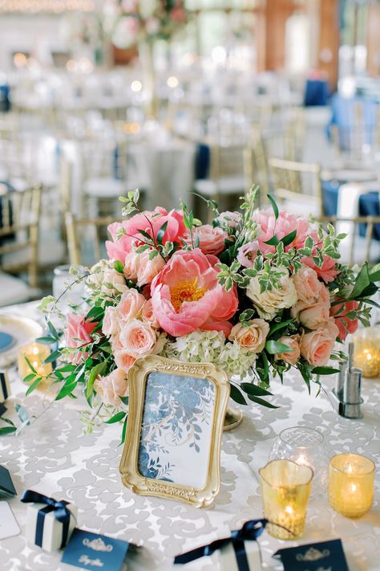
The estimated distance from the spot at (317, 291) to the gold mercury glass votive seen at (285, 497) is 0.25 m.
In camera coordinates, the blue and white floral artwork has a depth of 1.30 m.
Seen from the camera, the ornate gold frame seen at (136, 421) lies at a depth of 1.31 m.
